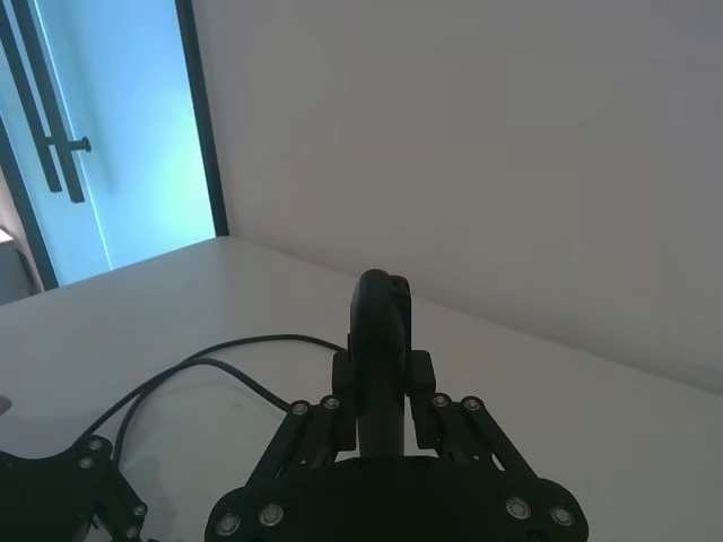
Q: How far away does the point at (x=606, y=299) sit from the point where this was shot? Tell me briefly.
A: Approximately 41.6 centimeters.
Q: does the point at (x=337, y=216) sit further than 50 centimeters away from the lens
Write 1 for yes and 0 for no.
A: 1
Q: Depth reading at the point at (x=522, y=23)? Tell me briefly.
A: Maybe 38.0 centimeters.
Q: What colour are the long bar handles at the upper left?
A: They are black or very dark grey.
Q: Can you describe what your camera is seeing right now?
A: My dark gripper reaches up from the bottom of the view, with a dark object between its fingers, over a pale, mostly bare surface beside a plain wall. Part of another dark mechanism and some cables are at the lower left. In the upper left, a glowing glass panel has a dark frame and long bar handles.
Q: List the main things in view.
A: Gripper, dark object between its fingers, cables, pale surface, wall, glass panel, bar handles
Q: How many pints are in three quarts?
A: Six pints
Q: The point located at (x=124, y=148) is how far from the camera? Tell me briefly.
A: Approximately 104.0 centimeters.
